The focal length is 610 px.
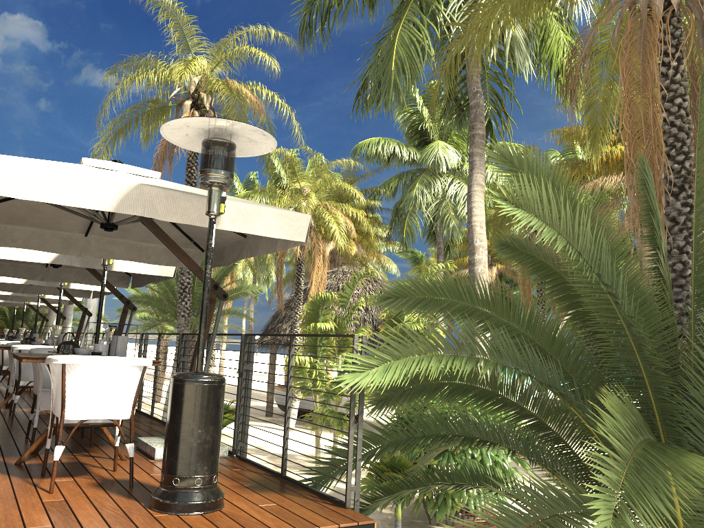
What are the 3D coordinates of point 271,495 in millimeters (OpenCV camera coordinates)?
(-493, 1481, 3716)

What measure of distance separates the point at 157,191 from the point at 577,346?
3531mm

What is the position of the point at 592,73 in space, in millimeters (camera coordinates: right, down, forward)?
(3735, -2776, 9447)

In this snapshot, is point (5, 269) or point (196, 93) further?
point (196, 93)

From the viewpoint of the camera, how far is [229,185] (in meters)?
3.66

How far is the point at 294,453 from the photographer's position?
15.8 metres

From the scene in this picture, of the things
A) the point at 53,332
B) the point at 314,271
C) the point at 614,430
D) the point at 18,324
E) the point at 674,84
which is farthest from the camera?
the point at 18,324

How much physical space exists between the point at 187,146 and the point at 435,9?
30.4 feet

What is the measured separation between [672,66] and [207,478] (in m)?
6.14

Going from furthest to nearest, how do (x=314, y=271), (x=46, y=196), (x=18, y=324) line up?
(x=18, y=324), (x=314, y=271), (x=46, y=196)

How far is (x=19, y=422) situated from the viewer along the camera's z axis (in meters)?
6.27

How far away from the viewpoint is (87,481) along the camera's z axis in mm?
3832

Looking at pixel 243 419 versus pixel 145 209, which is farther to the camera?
pixel 243 419

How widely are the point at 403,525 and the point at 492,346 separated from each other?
23.3 feet

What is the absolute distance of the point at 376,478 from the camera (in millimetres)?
9060

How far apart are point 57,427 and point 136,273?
565cm

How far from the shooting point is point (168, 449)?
332 centimetres

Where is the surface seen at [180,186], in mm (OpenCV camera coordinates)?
(-1295, -496, 4601)

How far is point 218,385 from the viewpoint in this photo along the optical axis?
3.41m

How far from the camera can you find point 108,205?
3759 millimetres

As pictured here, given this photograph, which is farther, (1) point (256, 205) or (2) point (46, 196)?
(1) point (256, 205)

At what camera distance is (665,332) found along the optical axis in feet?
14.3

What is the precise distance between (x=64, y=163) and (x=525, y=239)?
3.99 m
